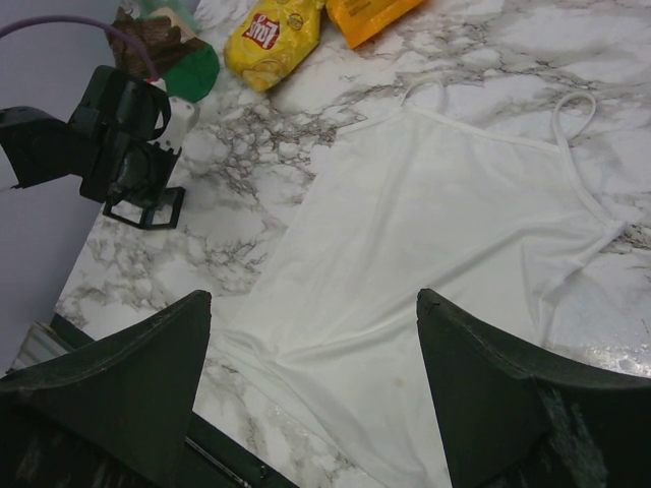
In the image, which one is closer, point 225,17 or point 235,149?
point 235,149

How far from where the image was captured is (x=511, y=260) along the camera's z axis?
0.38 metres

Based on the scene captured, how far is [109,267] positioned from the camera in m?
0.67

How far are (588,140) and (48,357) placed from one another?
836mm

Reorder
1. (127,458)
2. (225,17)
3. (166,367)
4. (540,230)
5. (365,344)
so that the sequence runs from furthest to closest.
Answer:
1. (225,17)
2. (365,344)
3. (540,230)
4. (166,367)
5. (127,458)

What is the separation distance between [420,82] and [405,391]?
0.36 meters

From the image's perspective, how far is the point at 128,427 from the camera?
3.43 inches

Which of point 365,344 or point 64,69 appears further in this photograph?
point 64,69

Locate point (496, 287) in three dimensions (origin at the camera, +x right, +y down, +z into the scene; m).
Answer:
(0.159, 0.039, 0.375)

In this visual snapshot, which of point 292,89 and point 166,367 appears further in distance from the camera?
point 292,89

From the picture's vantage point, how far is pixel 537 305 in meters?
0.35

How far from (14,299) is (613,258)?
0.87 m

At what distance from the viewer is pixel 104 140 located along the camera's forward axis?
427 millimetres

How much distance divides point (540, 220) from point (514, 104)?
0.446 ft

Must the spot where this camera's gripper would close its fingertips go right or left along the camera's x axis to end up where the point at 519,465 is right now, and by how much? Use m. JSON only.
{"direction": "right", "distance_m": 0.040}

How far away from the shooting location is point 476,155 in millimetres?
425

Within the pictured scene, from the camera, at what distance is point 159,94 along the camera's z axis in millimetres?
447

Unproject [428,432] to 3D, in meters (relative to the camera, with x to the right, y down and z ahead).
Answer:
(0.092, 0.170, 0.362)

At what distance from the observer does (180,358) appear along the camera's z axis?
0.12 metres

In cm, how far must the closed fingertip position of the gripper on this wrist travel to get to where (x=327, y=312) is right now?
30.6

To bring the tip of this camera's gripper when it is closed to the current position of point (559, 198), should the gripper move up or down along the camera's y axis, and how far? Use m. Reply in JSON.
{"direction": "up", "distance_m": 0.064}

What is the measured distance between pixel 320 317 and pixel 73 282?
0.52 meters

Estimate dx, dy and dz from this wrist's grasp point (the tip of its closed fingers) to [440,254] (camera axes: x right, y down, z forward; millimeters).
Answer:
(122, -11, 260)

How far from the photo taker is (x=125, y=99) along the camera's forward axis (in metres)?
0.42

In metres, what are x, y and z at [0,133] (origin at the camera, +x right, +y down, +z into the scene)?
(-0.285, -0.098, 0.343)

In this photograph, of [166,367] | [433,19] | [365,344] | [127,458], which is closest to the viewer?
[127,458]

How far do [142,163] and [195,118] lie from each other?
0.354 feet
